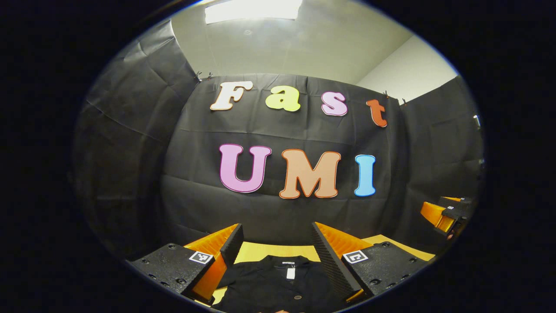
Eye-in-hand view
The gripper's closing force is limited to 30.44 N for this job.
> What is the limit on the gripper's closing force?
The gripper's closing force is limited to 30.44 N.
> Estimate the true distance between the yellow table at (269, 251) and pixel (201, 131). Measure in cm.
Close to 94.5 cm.
> Tell me the distance from the camera to the yellow table at (269, 251). Measure in cm.
57.1 cm or so.
> What's the camera's distance to pixel (345, 220), in cm?
Close to 66.1 cm.
> Which has the larger distance to the camera, pixel (201, 131) or pixel (270, 61)?
Probably pixel (270, 61).
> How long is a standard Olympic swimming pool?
A standard Olympic swimming pool is 50 metres long.
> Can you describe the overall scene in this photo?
A wide fisheye view shows a workspace surrounded by black cloth, with large colourful letters fixed to the back. A dark garment lies on a yellowish surface at the bottom, between two black and orange gripper fingers. A bright light shines from the ceiling above.
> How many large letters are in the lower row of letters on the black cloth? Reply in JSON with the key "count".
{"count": 3}
